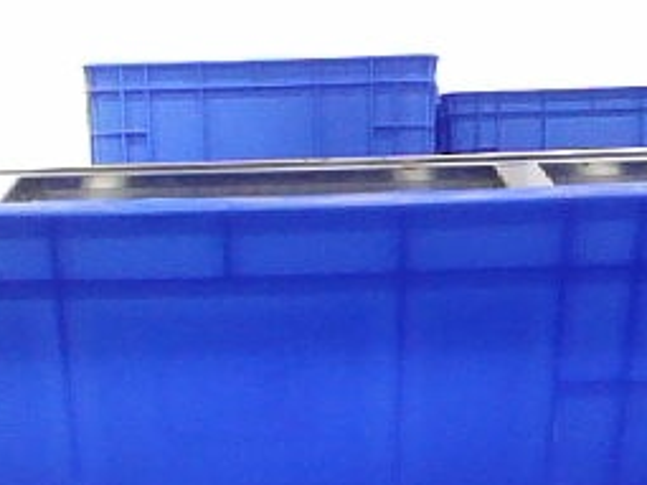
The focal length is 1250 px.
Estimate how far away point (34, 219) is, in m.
0.50
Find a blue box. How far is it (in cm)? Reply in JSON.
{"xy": [607, 118], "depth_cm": 186.3}
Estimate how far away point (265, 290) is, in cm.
50.5
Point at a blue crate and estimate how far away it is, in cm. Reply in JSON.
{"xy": [336, 105], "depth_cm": 153.8}
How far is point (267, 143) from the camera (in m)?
1.55
